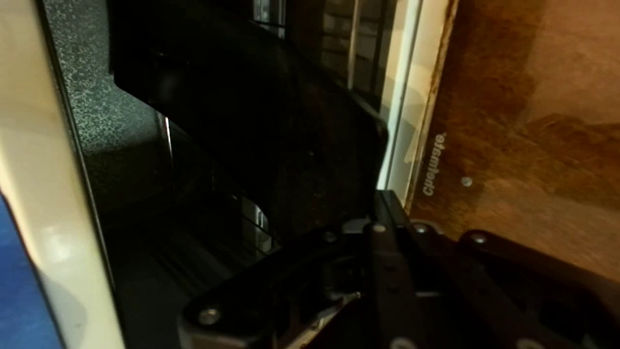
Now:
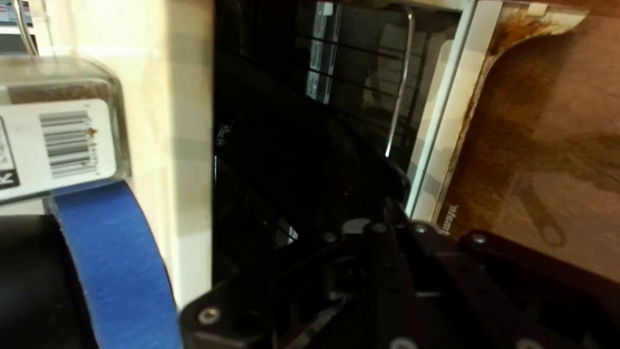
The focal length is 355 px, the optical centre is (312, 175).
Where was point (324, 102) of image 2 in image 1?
[279, 35]
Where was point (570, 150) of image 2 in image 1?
[581, 43]
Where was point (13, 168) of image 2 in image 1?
out of view
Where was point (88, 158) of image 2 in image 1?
out of view
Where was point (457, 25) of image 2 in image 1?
out of view
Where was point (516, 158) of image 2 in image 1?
[512, 67]
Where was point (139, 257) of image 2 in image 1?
out of view
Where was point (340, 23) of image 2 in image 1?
out of view
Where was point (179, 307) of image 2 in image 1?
[42, 270]
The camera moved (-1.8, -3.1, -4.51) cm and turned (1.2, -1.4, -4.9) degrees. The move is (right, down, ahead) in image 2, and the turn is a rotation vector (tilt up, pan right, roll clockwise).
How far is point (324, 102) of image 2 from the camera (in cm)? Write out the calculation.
Same point in image 1: (279, 35)
Lens distortion: small
Corrected for the turn = (279, 35) rotated by (-1.2, 1.4, 4.9) degrees = (300, 42)
Parallax in y = 42 - 102 = -60 px
Pixels from centre = 42 - 175 = -133 px
Depth = (focal length · move down - pixels from centre · move ahead) / parallax = (355 · (-3.1) - (-133) · (-4.51)) / (-60) = (-1100.5 - 599.83) / (-60) = -1700.33 / (-60) = 28.3 cm
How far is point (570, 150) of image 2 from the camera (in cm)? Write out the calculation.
Same point in image 1: (581, 43)
Lens distortion: small
Corrected for the turn = (581, 43) rotated by (-1.2, 1.4, 4.9) degrees = (603, 73)
Parallax in y = 73 - 150 = -77 px
Pixels from centre = 73 - 175 = -102 px
Depth = (focal length · move down - pixels from centre · move ahead) / parallax = (355 · (-3.1) - (-102) · (-4.51)) / (-77) = (-1100.5 - 460.02) / (-77) = -1560.52 / (-77) = 20.3 cm
